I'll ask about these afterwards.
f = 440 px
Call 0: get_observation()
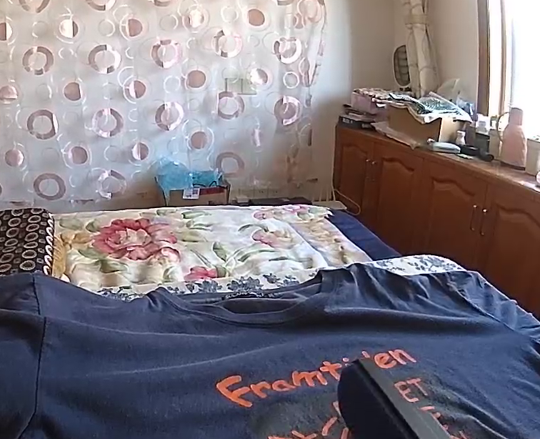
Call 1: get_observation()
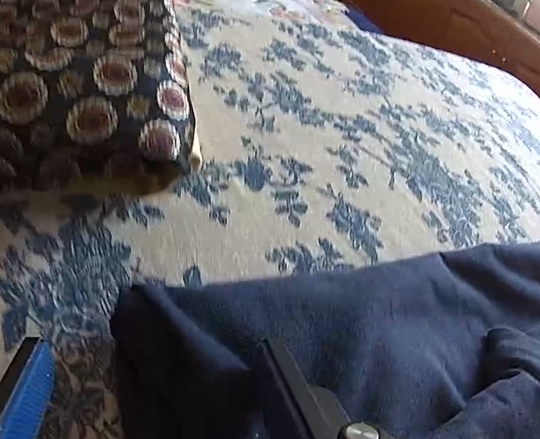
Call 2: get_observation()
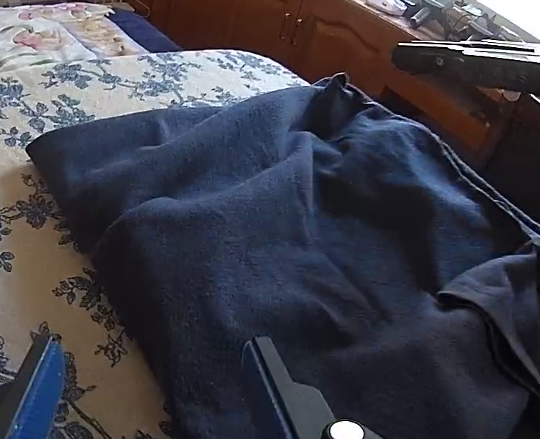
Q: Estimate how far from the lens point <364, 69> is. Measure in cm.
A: 129 cm
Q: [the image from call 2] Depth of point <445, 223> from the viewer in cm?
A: 25 cm
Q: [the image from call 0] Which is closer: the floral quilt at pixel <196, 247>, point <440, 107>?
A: the floral quilt at pixel <196, 247>
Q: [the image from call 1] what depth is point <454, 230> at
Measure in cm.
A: 25 cm
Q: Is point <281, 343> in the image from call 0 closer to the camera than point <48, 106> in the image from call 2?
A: no
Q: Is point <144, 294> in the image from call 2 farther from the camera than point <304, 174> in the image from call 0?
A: no
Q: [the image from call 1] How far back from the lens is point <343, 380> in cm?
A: 14 cm
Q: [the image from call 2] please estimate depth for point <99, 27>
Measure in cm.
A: 111 cm
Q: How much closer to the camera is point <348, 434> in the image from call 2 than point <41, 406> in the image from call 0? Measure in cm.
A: 17 cm
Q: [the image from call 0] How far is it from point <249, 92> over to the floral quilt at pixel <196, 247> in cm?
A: 119 cm
